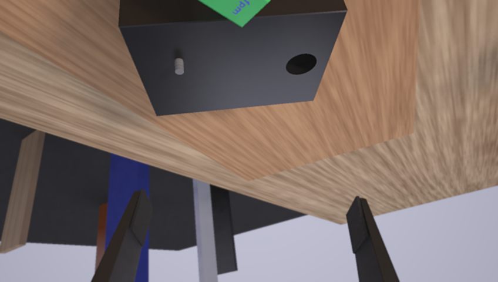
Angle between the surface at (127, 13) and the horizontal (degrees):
90
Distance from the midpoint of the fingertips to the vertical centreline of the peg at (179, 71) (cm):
2.8
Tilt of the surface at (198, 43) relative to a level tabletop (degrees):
0
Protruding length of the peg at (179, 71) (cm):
0.7
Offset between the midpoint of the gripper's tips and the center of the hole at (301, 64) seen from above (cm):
3.9
